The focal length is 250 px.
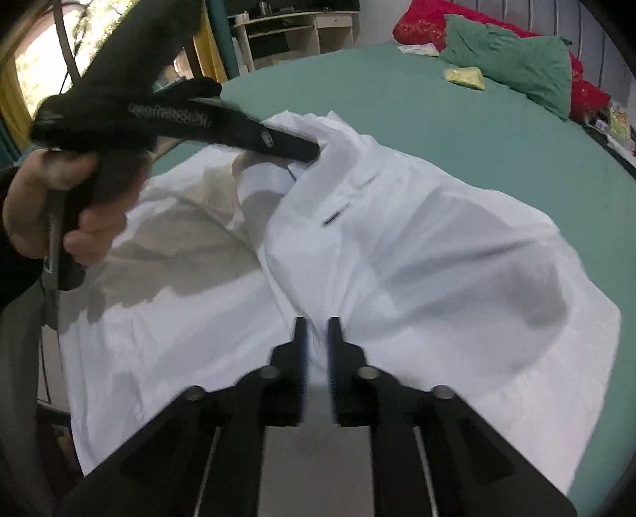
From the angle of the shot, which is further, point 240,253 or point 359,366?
point 240,253

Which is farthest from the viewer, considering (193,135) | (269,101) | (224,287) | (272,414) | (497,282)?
(269,101)

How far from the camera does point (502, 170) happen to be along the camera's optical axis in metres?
0.206

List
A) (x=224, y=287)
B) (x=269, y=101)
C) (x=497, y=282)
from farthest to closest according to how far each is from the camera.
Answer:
1. (x=269, y=101)
2. (x=224, y=287)
3. (x=497, y=282)

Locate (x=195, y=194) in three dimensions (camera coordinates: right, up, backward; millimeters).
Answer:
(-117, 67, -208)

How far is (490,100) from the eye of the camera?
1.178ft

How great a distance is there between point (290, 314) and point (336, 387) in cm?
6.3

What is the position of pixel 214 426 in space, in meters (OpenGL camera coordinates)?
(-0.033, -0.052, -0.061)

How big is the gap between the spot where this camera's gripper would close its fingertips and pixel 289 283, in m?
0.031

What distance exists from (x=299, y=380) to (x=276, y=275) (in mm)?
74

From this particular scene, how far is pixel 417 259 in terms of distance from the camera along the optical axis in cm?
13.2

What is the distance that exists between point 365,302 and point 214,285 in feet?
0.316

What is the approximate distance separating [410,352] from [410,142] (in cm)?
23.0

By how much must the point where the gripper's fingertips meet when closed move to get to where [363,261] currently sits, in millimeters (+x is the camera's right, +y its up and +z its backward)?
(25, 37, -9)

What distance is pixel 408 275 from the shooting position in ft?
0.435

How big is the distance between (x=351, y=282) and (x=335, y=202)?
0.052 m

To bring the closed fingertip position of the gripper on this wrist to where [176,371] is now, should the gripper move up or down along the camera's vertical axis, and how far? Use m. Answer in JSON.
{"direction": "down", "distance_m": 0.027}

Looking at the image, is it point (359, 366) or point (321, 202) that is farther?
point (321, 202)

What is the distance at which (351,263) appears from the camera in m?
0.138

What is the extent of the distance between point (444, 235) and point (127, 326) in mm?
224

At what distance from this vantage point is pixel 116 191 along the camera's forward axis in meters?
0.097

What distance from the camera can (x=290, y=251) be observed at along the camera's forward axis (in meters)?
0.141

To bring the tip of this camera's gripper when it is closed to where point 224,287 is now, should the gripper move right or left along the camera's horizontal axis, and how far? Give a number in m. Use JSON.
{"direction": "left", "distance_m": 0.061}

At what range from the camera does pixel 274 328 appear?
0.131 m

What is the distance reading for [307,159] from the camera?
13.9 centimetres

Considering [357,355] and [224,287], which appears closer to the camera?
[357,355]

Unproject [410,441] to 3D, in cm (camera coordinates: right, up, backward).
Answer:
(2.4, -4.6, -4.7)
